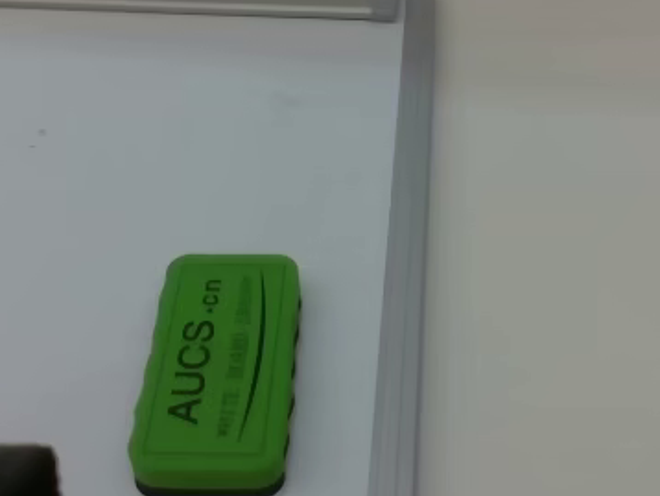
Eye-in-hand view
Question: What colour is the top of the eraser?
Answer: The top of the eraser is green.

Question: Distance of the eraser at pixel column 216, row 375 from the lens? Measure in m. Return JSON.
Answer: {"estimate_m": 0.45}

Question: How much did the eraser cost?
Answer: I can't tell the eraser's price from the photo.

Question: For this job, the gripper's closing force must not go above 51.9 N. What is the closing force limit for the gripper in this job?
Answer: The closing force limit is 51.9 N.

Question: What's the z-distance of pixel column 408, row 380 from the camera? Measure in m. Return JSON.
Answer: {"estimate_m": 0.46}

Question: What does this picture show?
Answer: A green whiteboard eraser marked AUCS.cn is on a white board with a grey frame, next to a plain pale surface.

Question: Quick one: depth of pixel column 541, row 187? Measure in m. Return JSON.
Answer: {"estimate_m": 0.53}

